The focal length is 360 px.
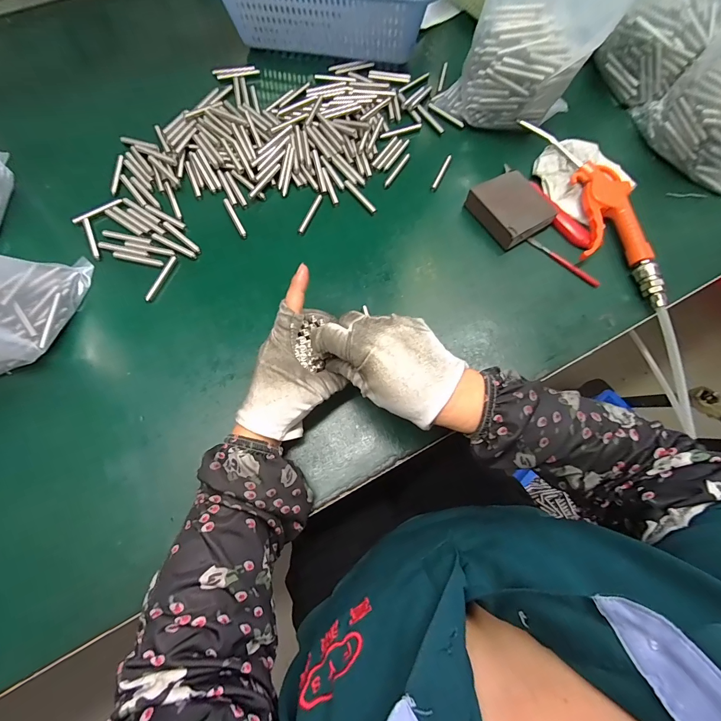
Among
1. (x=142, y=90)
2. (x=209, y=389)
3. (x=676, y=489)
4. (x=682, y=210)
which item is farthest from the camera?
(x=142, y=90)

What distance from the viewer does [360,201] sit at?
1.439 feet

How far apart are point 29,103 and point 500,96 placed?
684 millimetres

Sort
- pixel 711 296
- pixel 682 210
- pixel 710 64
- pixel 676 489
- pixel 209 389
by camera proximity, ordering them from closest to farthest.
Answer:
pixel 676 489
pixel 209 389
pixel 710 64
pixel 682 210
pixel 711 296

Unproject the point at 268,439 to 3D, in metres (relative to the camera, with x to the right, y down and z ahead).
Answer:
(-0.077, 0.067, 0.300)

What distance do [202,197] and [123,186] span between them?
101 millimetres

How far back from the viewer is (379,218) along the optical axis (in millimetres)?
434

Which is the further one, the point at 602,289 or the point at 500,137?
the point at 500,137

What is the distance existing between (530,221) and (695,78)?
0.861ft

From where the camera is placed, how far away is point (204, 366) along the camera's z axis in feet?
1.215

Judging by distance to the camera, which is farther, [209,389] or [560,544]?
[209,389]

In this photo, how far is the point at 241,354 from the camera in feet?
1.231

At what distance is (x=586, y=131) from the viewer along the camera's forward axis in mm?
595

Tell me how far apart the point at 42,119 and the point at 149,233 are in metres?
0.344

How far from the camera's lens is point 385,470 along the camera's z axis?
0.342 m

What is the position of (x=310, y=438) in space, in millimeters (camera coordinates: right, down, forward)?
(-49, 77, 350)

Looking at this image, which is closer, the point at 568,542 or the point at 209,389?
the point at 568,542

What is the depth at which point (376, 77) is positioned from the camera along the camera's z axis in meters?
0.510

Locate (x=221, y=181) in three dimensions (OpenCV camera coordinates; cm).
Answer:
(-17.3, -22.2, 44.4)

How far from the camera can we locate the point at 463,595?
0.210m

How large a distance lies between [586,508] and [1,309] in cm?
59.0

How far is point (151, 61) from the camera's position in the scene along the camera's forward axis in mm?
633

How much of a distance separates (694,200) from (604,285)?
0.200m
